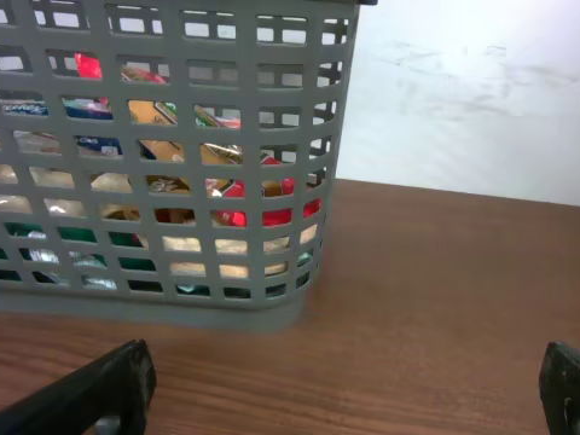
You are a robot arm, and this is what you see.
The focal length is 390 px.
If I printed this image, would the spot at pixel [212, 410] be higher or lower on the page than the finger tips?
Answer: lower
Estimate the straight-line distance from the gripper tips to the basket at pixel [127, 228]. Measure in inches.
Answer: 8.8 inches
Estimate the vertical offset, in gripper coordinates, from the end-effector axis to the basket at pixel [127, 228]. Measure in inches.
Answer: 1.8 inches down
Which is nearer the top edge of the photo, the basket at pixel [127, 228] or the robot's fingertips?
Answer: the basket at pixel [127, 228]
